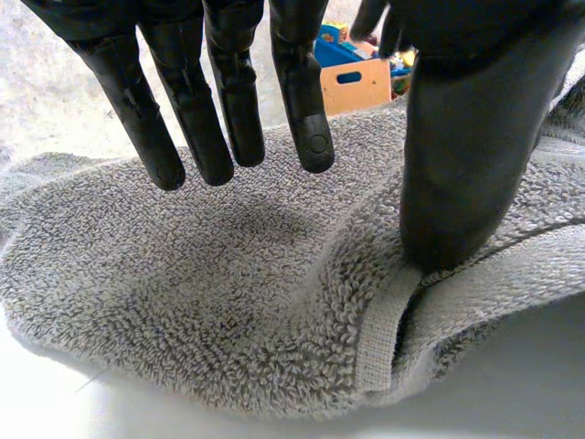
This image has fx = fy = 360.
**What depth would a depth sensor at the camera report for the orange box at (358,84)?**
116.9cm

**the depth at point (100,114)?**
67.9cm

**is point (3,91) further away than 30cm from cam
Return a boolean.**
True

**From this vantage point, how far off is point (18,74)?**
56.5cm

